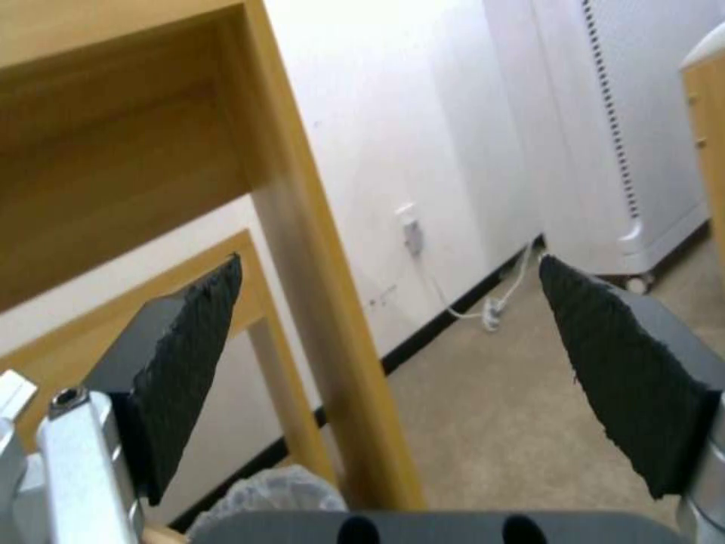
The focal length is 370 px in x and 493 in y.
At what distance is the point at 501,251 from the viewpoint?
5.386 ft

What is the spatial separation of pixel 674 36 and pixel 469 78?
0.689 metres

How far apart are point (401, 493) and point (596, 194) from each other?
79.9 centimetres

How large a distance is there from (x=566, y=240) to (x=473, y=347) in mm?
358

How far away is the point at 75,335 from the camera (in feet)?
1.344

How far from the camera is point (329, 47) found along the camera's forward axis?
1.318 meters

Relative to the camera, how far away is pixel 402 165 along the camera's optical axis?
4.702ft

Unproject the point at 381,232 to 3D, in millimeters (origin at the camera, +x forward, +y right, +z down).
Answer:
(1385, 66, -112)

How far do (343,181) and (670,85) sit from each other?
1.023m

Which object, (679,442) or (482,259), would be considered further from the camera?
(482,259)

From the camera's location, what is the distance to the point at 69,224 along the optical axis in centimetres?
66.4

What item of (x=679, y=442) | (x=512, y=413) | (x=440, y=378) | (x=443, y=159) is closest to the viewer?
(x=679, y=442)

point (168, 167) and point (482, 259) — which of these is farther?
point (482, 259)

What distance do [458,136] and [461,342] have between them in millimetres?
699

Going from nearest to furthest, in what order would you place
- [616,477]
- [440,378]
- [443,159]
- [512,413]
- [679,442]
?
[679,442], [616,477], [512,413], [440,378], [443,159]

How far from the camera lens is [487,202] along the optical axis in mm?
1618

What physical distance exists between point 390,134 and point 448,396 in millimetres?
787

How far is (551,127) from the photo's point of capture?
1.035m

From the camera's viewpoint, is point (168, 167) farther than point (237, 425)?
No

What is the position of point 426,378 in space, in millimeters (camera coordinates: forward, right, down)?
(1122, 189, 245)

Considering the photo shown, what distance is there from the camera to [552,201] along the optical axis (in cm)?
107.7

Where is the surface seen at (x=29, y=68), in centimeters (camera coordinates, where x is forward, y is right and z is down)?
(37.3, -34.4, -15.6)

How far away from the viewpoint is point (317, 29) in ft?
4.272
